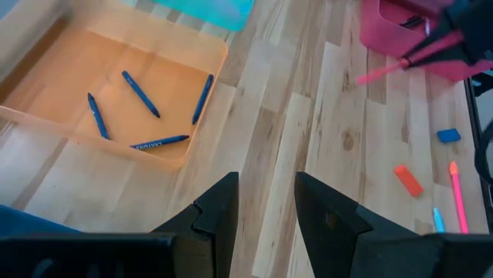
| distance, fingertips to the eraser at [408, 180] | 38 cm |
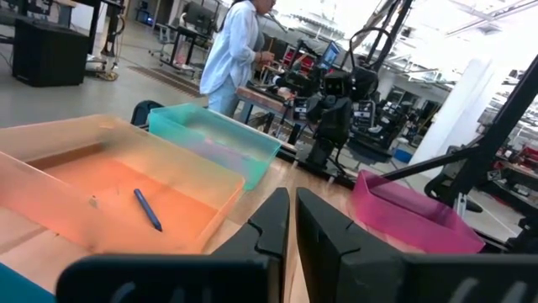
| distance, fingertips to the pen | 33 cm |
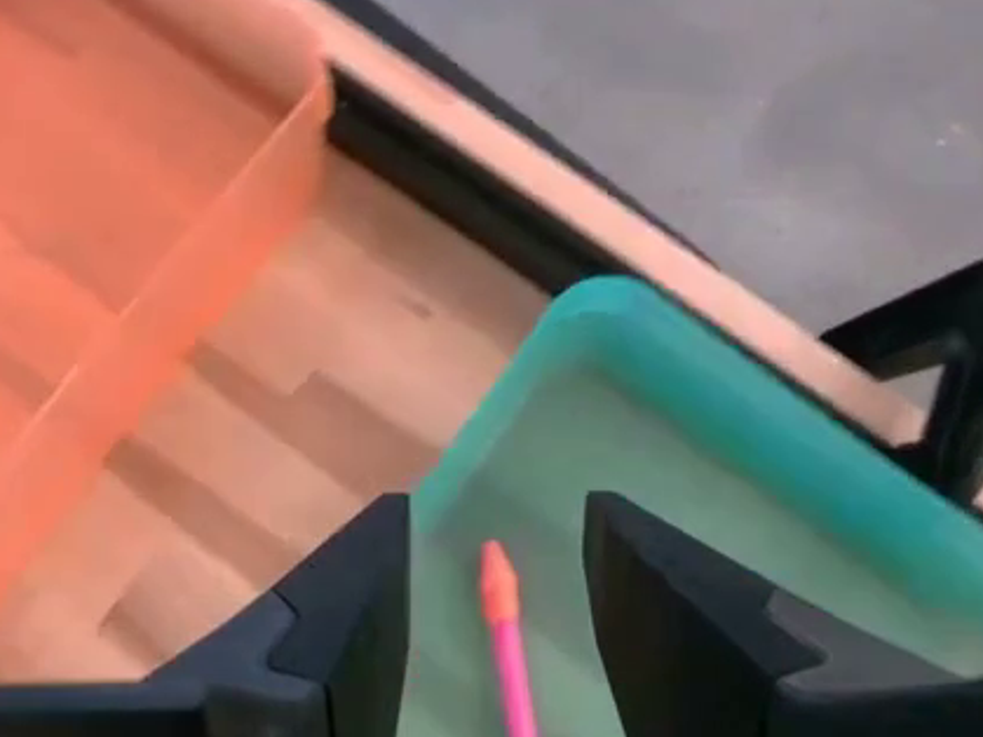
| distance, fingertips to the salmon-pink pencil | 15 cm |
